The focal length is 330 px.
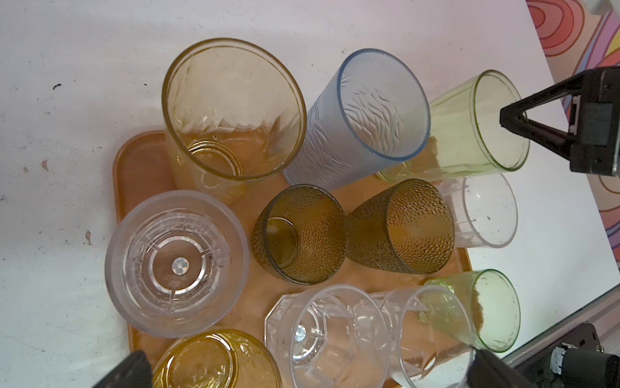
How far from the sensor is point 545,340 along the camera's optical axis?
0.47 m

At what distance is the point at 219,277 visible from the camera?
0.26 metres

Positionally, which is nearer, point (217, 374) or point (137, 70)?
point (217, 374)

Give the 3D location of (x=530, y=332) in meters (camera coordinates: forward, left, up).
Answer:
(0.461, -0.306, -0.178)

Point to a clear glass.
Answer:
(178, 262)

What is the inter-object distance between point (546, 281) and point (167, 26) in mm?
598

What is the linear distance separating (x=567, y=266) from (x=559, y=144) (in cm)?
36.4

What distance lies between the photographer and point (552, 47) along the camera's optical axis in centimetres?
68.1

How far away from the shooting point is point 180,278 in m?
0.28

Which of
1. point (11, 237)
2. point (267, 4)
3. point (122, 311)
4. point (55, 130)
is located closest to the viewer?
point (122, 311)

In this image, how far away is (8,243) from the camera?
24.5cm

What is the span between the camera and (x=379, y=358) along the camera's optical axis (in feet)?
0.86

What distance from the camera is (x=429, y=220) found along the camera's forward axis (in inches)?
12.42

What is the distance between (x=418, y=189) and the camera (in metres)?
0.30

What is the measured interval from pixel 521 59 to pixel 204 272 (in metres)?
0.64

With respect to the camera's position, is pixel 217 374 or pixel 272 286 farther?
pixel 272 286

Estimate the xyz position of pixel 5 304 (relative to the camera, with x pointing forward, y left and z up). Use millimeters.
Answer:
(238, 218, -73)

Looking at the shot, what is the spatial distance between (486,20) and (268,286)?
575 mm
